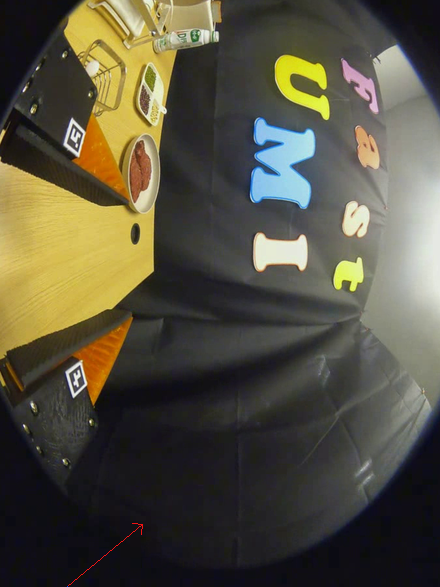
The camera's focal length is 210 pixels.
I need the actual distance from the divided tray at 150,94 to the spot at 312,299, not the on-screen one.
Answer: 108.9 cm.
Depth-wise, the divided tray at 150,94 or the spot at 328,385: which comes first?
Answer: The divided tray at 150,94.
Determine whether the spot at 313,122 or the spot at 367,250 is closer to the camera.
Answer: The spot at 313,122.
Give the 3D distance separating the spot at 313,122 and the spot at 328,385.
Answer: 107.0 cm.
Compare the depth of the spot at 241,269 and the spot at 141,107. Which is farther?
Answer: The spot at 241,269.
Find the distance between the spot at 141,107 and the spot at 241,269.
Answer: 69.9 cm.
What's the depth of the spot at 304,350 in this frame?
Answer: 85.9 cm.
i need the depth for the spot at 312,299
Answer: 96.5 cm.
